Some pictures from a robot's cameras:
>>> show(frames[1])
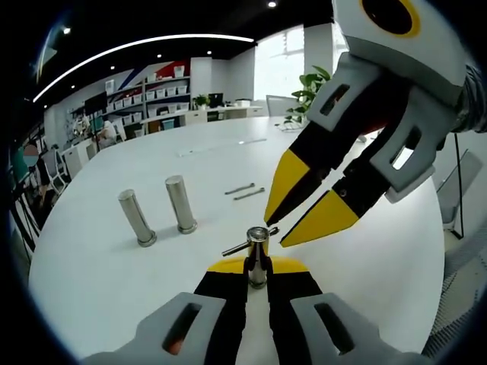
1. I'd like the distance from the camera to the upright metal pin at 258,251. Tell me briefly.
Approximately 95 mm.
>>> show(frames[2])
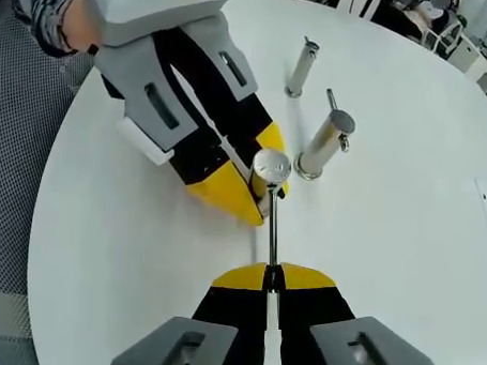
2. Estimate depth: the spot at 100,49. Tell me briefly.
Looks like 78 mm.
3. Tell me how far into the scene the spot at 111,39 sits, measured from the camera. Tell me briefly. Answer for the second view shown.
73 mm from the camera.
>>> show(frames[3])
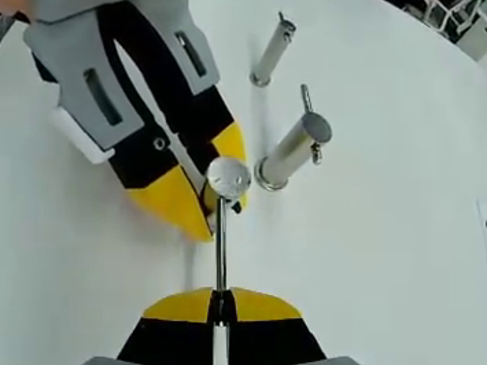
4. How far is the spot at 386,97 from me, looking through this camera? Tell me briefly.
Its depth is about 301 mm.
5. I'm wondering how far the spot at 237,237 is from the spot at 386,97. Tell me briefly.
I get 249 mm.
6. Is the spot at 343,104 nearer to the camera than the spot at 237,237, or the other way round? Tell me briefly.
It looks like the spot at 237,237 is nearer.
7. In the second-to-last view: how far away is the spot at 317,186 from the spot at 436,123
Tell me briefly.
Roughly 270 mm in a straight line.
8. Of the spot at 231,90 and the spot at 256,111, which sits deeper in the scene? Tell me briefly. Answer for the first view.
The spot at 231,90 sits farther back.
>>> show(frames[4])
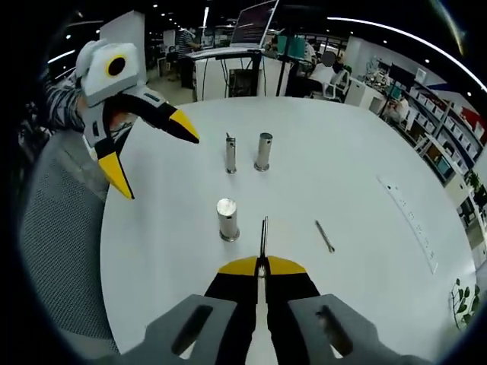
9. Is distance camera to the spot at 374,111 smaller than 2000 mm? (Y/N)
N
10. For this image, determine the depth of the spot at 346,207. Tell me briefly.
239 mm, roughly.
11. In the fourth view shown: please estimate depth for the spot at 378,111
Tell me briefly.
Estimated at 2475 mm.
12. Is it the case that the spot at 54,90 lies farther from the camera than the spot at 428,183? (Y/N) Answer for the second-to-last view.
N
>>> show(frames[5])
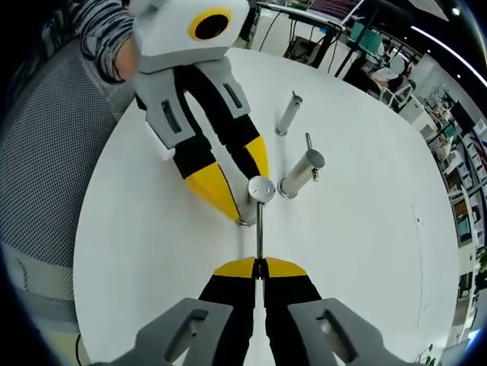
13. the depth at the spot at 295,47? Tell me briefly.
It's about 1607 mm away.
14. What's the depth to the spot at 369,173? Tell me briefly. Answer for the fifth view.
Somewhere near 237 mm.
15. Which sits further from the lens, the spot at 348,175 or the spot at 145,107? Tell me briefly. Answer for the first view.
The spot at 145,107 is further.
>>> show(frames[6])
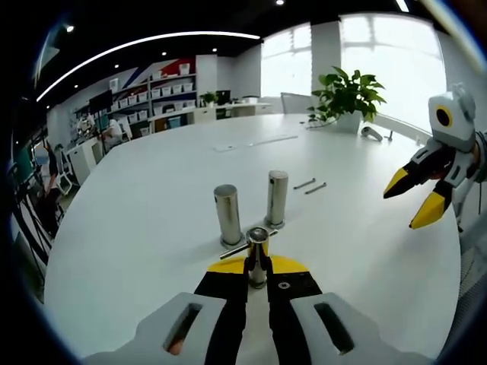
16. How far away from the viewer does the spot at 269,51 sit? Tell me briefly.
It's roughly 3136 mm from the lens.
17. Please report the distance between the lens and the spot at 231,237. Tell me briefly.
I'd estimate 149 mm.
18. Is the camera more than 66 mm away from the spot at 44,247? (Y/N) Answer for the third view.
Y
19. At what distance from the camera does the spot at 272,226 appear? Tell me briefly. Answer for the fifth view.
Looks like 169 mm.
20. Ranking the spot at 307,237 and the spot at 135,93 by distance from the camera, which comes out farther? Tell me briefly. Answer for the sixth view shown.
The spot at 135,93, it's more distant.
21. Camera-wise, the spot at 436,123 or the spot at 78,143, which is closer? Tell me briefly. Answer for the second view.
The spot at 78,143, it seems.
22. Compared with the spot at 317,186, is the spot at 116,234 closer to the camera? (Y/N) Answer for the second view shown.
Y
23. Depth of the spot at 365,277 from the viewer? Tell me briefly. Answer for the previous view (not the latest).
154 mm, roughly.
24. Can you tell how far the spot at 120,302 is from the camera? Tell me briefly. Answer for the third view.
Around 142 mm.
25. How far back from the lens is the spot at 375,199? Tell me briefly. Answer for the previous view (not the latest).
Around 215 mm.
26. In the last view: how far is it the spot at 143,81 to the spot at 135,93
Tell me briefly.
~474 mm
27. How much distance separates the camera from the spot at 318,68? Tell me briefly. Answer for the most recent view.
2180 mm.
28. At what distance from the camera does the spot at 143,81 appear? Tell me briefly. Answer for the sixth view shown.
Roughly 3299 mm from the viewpoint.
